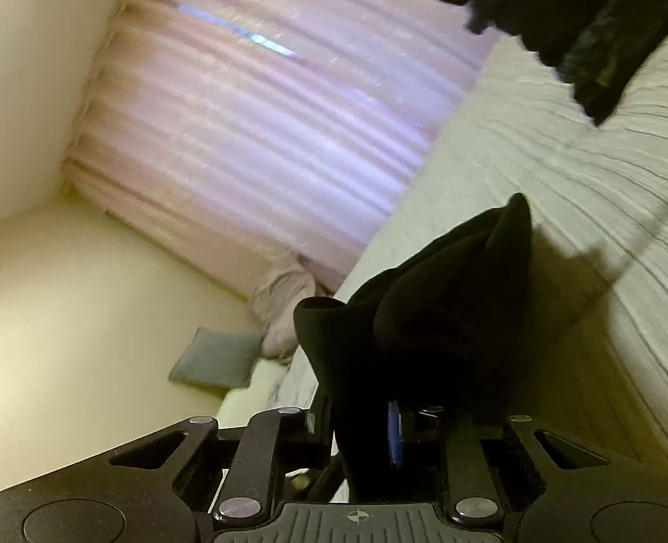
Comparing pixel x=74, y=137 with pixel x=31, y=401, the nearer to the camera is pixel x=31, y=401.
Between pixel x=271, y=214 and pixel x=125, y=386, the more distant from the lens is pixel x=271, y=214.
Pixel x=215, y=176 appears at a camera distance of 2.3 metres.
In terms of distance to the camera, between pixel x=116, y=271 and pixel x=369, y=59 the larger belongs to pixel x=116, y=271.
Straight-line distance, pixel x=74, y=137 to pixel x=369, y=59: 2.0 metres.
